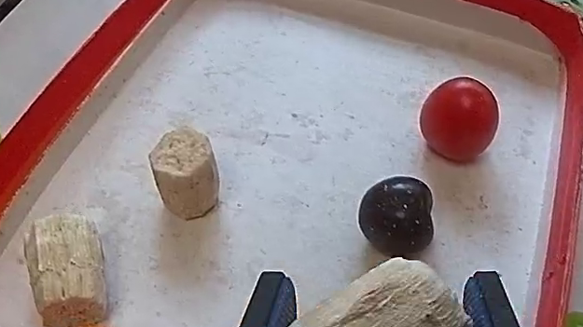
(1) Which way, left or right, should the view swing so the shot moves off the small beige chunk seen at 185,170 and onto the dark fruit seen at 397,203?
Solution: Right
(2) Suppose the red tomato seen at 460,115 leans over sideways onto the small beige chunk seen at 185,170. Which side of the red tomato seen at 460,115 should be propped, left or right, camera's view?
Solution: Left
